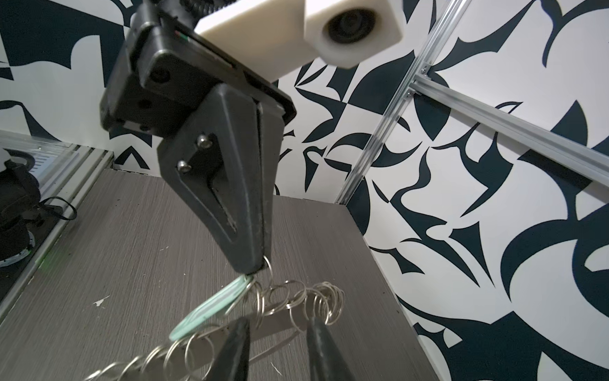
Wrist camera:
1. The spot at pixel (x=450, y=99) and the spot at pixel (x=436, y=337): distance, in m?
approximately 0.490m
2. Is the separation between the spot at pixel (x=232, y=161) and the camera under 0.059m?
no
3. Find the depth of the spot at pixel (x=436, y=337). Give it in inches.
approximately 20.8in
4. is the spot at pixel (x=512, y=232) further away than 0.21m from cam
yes
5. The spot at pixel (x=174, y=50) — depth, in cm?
approximately 8.5cm
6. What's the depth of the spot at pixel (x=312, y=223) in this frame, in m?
approximately 0.681m
